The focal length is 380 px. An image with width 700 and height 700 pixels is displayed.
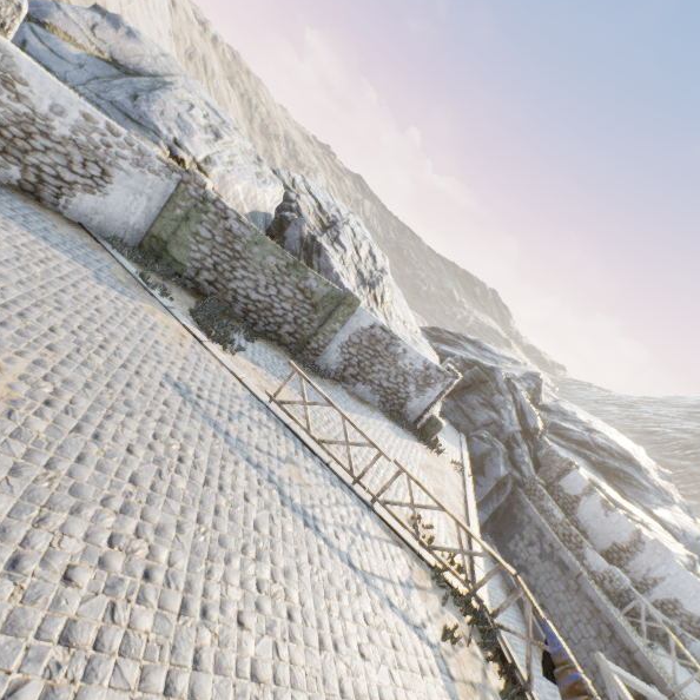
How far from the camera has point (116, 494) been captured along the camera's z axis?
4913mm

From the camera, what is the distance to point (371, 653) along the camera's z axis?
5600mm

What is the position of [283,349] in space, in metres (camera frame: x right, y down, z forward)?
(-2.48, -0.03, 14.06)

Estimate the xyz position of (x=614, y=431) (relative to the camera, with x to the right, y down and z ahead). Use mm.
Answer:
(24043, 7412, 34291)

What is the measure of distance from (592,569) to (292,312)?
56.4ft

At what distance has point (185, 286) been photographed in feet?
41.1

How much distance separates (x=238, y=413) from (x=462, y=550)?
19.4 ft

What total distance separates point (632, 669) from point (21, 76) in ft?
84.9

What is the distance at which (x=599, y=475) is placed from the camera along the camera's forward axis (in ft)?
91.9

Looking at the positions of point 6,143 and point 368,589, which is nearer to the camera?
point 368,589

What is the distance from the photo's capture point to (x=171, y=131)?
12156 mm

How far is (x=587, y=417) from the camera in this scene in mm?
35123

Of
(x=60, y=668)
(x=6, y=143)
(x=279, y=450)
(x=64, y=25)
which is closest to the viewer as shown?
(x=60, y=668)

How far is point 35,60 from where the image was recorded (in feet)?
34.2

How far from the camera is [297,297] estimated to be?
13485 mm

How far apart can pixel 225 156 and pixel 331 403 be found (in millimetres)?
10557

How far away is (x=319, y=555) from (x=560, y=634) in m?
15.6

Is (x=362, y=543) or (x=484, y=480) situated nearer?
(x=362, y=543)

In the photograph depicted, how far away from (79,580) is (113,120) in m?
12.3

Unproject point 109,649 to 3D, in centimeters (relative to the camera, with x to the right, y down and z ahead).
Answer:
(-227, 282, 360)

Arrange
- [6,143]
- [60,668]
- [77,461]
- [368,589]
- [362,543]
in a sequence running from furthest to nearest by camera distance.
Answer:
[6,143] → [362,543] → [368,589] → [77,461] → [60,668]

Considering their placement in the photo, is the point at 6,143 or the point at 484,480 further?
the point at 484,480

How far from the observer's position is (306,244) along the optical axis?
16.1 metres
